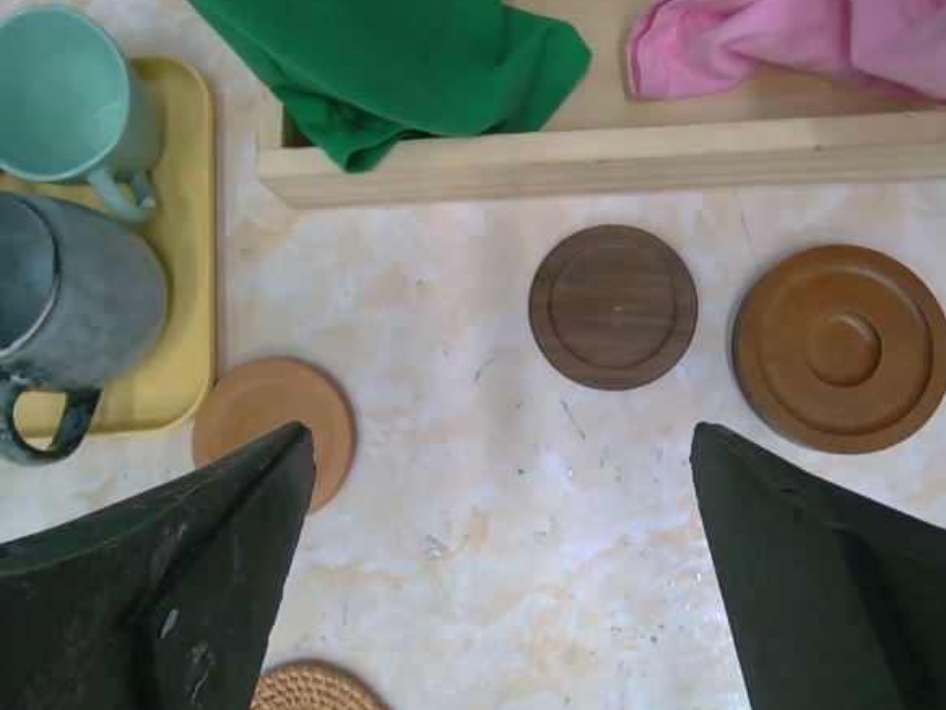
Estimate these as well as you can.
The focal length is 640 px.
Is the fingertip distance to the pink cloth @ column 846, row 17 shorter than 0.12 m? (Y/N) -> N
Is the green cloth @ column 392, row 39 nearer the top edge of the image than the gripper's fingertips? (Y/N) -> Y
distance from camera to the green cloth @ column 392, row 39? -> ~0.251 m
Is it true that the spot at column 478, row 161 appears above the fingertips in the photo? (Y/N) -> Y
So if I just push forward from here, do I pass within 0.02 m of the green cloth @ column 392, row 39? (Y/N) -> N
